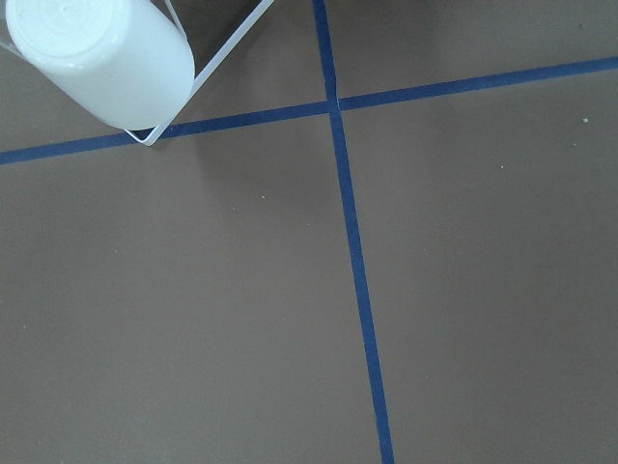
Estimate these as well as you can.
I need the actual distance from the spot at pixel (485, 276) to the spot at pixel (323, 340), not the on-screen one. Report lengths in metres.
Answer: Estimated: 0.139 metres.
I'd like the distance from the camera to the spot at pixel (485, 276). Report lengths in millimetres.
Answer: Maybe 359 millimetres.
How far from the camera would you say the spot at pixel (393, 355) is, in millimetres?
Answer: Estimated at 361 millimetres.
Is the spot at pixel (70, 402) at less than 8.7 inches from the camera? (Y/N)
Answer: N.
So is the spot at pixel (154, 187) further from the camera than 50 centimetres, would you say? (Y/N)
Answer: N.
